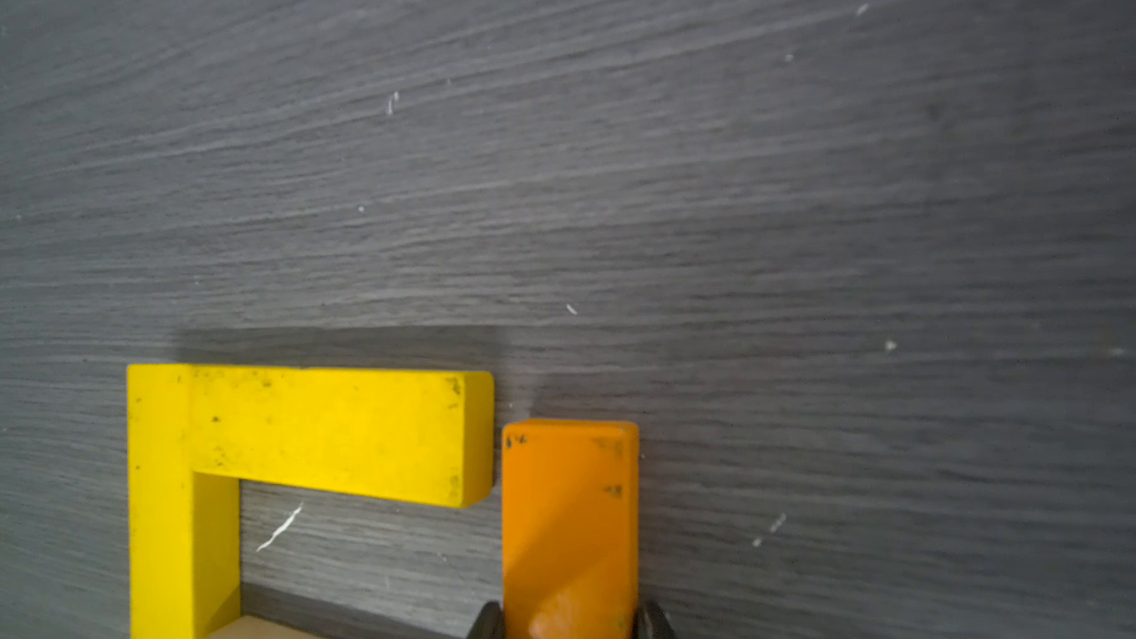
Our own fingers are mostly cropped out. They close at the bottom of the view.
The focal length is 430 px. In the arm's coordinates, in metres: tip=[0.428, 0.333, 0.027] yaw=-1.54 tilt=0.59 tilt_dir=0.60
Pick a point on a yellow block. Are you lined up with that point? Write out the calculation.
Yellow block: at (330, 433)
Going straight down, the gripper lands at: (580, 622)
Offset right in the picture ≈ -0.062 m
Offset up in the picture ≈ 0.038 m
Picture right, in the arm's axes = (cos(yaw), sin(yaw)) = (cos(-1.54), sin(-1.54)) = (0.031, -1.000)
Picture up, in the arm's axes = (-sin(yaw), cos(yaw)) = (1.000, 0.031)
Move = offset right * picture right + offset up * picture up = -0.062 * (0.031, -1.000) + 0.038 * (1.000, 0.031) = (0.036, 0.063) m
Target = tip + move = (0.428, 0.333) + (0.036, 0.063) = (0.464, 0.396) m
Distance to move = sqrt(0.036^2 + 0.063^2) = 0.073 m
Lined up (within 0.02 m)? 0.073 >= 0.02, so no
